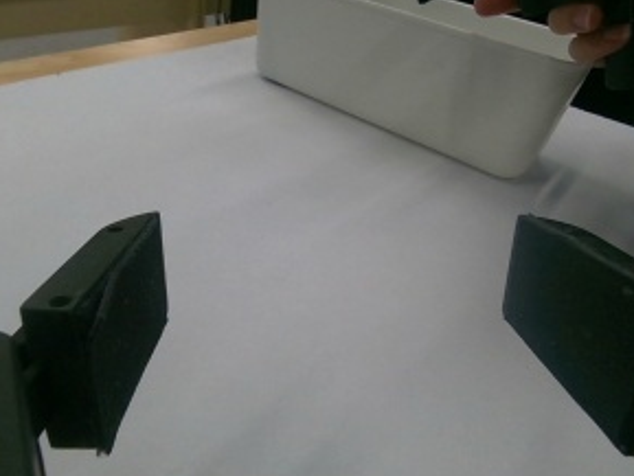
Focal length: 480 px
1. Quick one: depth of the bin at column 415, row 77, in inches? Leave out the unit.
14.5
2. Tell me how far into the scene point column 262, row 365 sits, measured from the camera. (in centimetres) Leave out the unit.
20.4
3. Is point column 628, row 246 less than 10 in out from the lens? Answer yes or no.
No
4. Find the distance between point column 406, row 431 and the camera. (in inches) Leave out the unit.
7.6
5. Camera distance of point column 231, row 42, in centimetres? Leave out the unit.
52.7
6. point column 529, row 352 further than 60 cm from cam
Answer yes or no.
No
